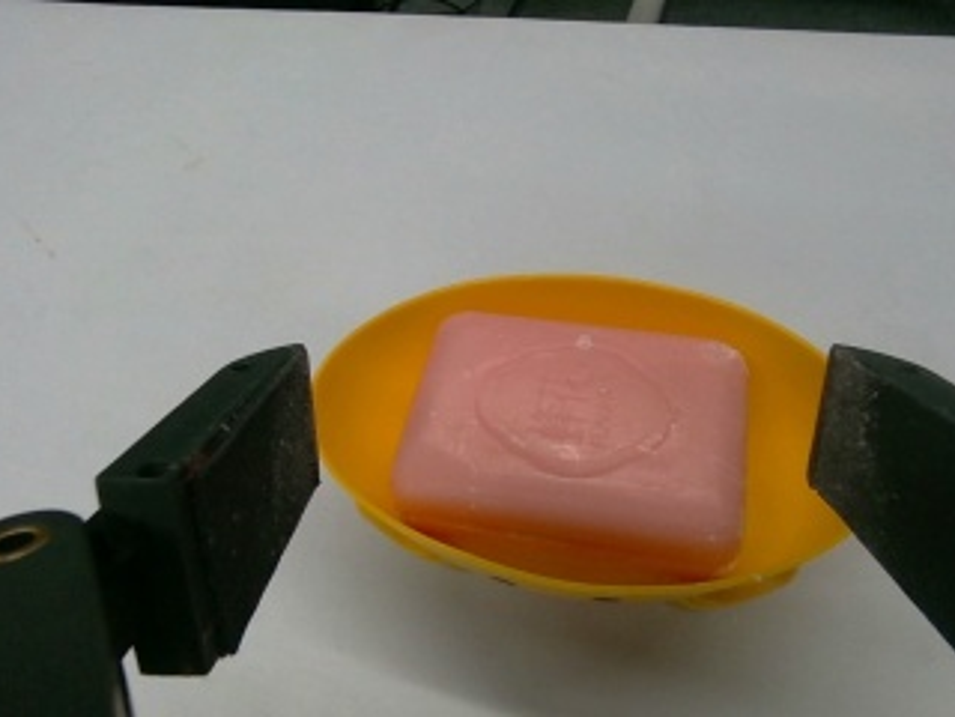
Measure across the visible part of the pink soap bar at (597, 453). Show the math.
True size ≈ 7.4 cm
Endpoints: (408, 432), (746, 471)
Size in the image = √((746 - 408)² + (471 - 432)²) = 340 px
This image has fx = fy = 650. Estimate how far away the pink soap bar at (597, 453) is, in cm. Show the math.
Distance = focal length · true size / size in the image = 650 · 7.4 / 340 = 14.1 cm
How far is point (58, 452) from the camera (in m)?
0.220
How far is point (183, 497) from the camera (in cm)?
6.7
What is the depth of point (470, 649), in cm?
17.3
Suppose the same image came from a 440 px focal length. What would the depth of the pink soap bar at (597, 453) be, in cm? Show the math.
Distance = focal length · true size / size in the image = 440 · 7.4 / 340 = 9.6 cm
